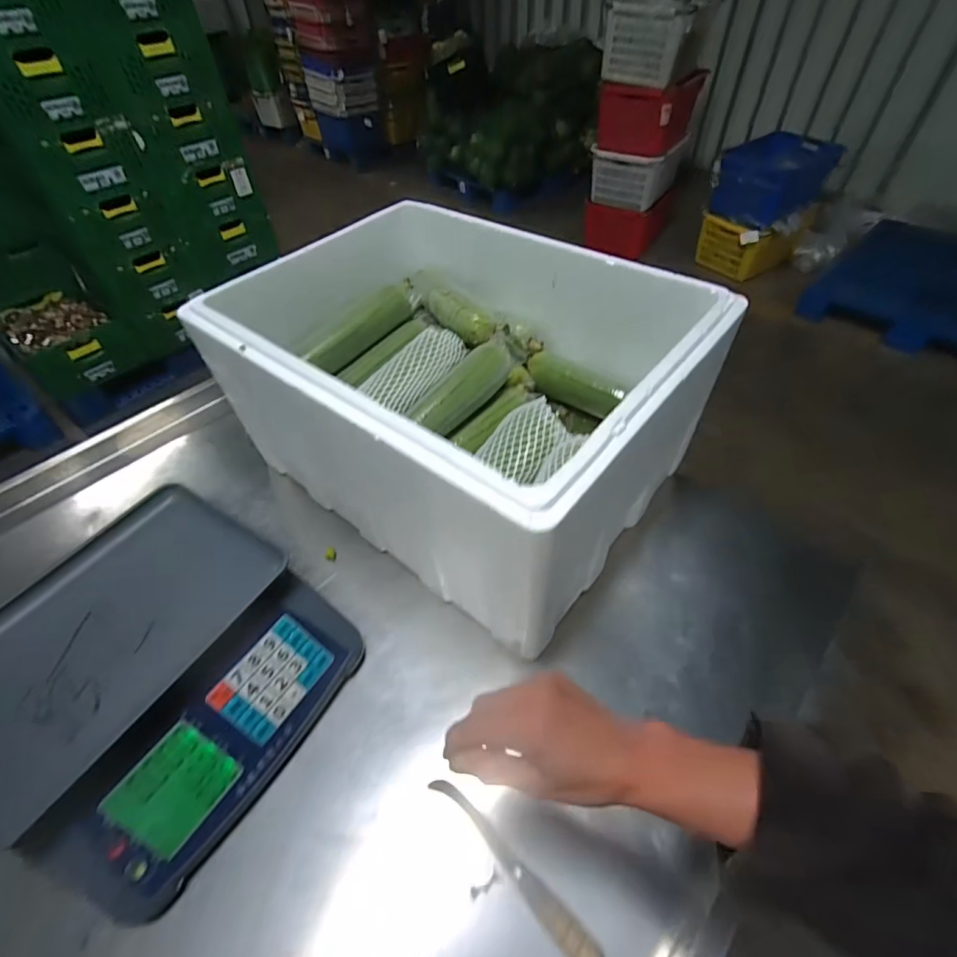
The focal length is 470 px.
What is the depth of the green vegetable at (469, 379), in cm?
68.0
